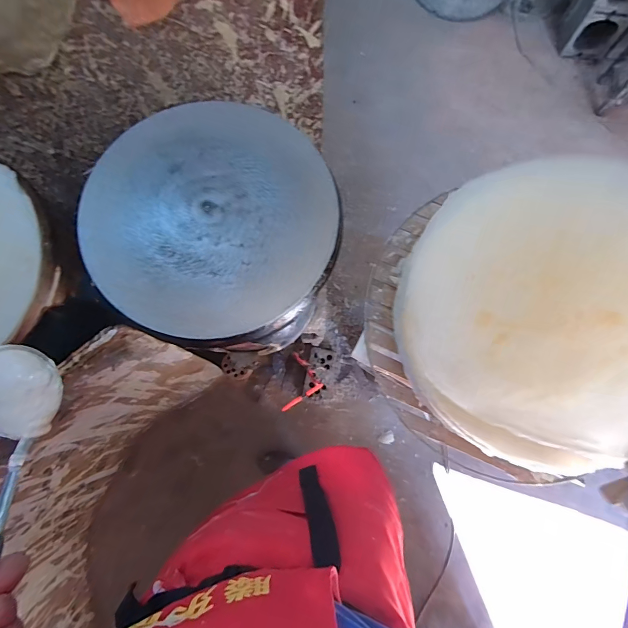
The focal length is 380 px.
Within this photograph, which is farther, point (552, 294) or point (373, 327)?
point (373, 327)

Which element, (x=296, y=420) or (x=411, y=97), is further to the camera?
(x=411, y=97)

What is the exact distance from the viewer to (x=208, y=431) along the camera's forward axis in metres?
1.363

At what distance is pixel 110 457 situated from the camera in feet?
3.931

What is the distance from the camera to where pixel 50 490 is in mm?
921

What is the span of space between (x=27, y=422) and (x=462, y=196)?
0.575 metres

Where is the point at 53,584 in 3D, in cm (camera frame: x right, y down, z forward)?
(-72.2, 74.8, 105.3)

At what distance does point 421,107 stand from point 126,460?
1816 mm

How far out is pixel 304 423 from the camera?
1.386 meters

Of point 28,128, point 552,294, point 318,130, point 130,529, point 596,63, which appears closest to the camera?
point 552,294

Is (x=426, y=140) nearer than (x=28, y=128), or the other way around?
(x=28, y=128)

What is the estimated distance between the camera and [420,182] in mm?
1589

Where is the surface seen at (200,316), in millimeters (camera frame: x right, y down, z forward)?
(-164, 3, 547)

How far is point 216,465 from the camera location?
4.459 feet

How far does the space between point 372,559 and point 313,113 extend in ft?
3.154

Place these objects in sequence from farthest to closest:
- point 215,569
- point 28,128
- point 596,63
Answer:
point 596,63
point 28,128
point 215,569

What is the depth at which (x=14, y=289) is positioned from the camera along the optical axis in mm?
829

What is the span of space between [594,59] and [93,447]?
2.587m

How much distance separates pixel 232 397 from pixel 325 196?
0.970 meters

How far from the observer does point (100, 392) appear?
799 mm

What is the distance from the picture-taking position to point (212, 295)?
54.6 centimetres

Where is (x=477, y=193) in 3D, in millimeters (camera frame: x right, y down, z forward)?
(218, -160, 504)

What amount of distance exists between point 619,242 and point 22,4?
0.899 metres
